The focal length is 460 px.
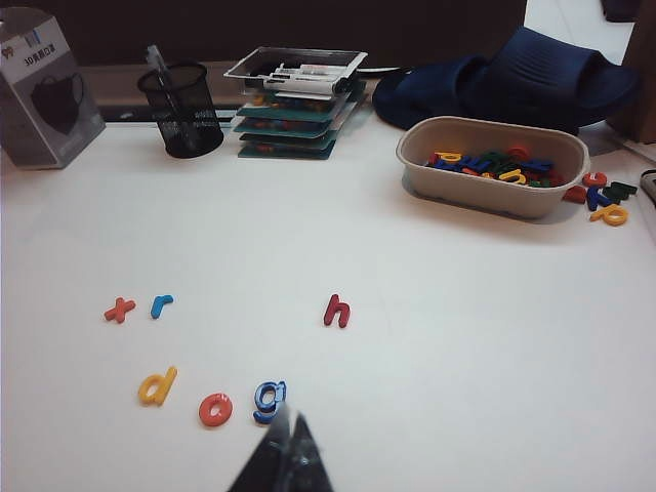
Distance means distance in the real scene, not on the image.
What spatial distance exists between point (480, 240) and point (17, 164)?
2.131ft

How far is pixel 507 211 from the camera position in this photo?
0.48 m

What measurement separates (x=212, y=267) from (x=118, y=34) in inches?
21.22

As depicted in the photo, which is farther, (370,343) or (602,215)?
(602,215)

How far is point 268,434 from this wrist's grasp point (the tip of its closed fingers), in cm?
26.3

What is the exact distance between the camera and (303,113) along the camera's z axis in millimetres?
618

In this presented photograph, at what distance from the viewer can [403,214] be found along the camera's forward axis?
510mm

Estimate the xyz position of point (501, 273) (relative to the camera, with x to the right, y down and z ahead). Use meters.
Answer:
(0.155, 0.026, 0.430)

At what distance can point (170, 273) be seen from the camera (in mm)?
482

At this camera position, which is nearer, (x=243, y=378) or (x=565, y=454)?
(x=565, y=454)

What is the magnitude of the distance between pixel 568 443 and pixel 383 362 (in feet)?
0.45

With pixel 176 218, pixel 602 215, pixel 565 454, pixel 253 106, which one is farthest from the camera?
pixel 253 106

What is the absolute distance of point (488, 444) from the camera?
0.32m

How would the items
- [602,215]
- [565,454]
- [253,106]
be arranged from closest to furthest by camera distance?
[565,454], [602,215], [253,106]

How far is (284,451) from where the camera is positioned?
0.08 m

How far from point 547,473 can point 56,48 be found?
76.3 centimetres

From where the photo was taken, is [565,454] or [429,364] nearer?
[565,454]

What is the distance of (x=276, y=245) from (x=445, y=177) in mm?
190

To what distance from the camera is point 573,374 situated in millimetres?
348

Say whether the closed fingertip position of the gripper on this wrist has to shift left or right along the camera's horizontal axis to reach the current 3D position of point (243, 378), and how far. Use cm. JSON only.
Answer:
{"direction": "left", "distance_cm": 6.4}

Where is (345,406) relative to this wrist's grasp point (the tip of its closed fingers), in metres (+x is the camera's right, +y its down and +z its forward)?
(0.018, 0.084, 0.254)

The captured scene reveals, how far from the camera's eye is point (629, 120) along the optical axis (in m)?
0.55

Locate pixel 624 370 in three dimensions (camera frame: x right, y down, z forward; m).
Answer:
(0.215, 0.093, 0.346)

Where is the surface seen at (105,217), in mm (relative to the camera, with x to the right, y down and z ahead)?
(-279, -33, 571)

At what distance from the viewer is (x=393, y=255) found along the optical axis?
464 millimetres

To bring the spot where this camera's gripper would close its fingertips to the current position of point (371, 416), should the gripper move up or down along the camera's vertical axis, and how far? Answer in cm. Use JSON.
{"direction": "down", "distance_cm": 8.9}

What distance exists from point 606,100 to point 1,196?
29.97 inches
